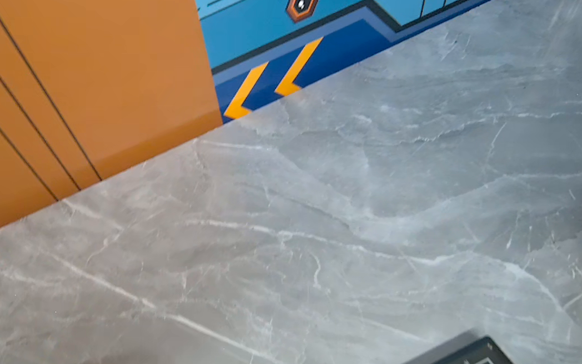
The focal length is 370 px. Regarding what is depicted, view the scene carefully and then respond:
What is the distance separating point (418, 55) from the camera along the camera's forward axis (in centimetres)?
61.1

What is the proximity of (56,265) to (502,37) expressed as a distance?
0.665 meters

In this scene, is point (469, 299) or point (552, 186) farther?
point (552, 186)

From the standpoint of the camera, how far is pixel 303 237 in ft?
1.420

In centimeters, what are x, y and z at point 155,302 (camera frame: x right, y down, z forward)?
(-15.0, 12.6, 38.6)

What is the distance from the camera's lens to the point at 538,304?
1.265ft

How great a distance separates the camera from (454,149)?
0.501 metres

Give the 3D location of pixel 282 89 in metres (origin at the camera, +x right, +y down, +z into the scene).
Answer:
(-0.019, -0.128, 0.591)

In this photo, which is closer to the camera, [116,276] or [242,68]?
[116,276]

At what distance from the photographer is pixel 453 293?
391 millimetres

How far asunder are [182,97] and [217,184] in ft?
0.415

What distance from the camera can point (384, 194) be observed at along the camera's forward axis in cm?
46.5

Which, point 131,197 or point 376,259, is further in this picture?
point 131,197

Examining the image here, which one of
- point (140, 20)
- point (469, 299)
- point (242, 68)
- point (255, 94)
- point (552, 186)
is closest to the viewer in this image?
point (469, 299)

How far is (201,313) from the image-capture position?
0.378 meters

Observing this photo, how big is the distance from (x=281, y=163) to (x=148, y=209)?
0.601 ft

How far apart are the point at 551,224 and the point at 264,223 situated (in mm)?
277

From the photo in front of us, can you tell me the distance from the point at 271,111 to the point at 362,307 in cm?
29.3

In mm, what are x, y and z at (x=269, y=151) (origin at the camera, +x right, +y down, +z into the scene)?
(-34, -36, 515)

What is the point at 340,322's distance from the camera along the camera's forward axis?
374 mm

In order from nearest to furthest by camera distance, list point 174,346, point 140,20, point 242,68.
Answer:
point 174,346
point 140,20
point 242,68

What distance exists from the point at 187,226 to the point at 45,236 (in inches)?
8.04

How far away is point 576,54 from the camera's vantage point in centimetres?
58.4
